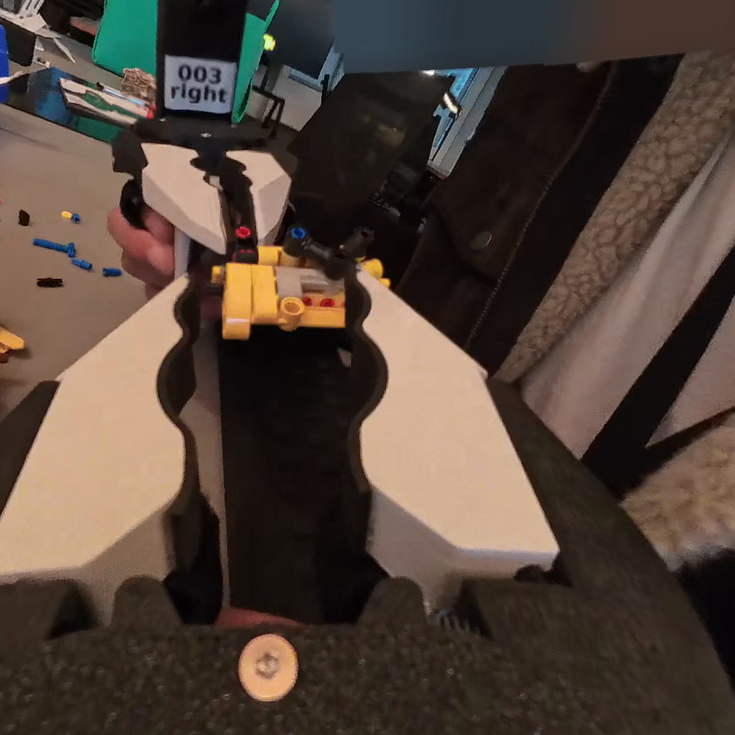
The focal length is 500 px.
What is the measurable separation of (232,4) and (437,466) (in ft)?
0.847

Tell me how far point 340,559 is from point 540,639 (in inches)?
6.98

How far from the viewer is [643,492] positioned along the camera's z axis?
0.729 feet

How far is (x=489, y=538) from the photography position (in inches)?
2.85

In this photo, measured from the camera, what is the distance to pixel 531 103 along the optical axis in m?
0.336

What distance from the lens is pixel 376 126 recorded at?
120.3 cm

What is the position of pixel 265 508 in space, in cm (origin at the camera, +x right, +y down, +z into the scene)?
(-5.0, 6.3, 23.1)

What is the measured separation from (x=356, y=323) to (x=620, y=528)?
2.67 inches

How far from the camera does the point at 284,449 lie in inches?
10.58

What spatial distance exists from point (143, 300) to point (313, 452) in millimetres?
183

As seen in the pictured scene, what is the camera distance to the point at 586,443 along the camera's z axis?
10.76 inches

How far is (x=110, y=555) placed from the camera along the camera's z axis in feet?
0.200

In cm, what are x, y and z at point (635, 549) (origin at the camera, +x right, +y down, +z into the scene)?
(3.3, 2.3, 7.5)

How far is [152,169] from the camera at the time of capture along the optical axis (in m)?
0.183

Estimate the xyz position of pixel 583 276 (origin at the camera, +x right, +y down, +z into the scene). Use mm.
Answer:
(110, -52, 286)

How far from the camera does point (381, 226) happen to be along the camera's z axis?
1245mm

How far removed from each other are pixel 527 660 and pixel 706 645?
0.82 inches
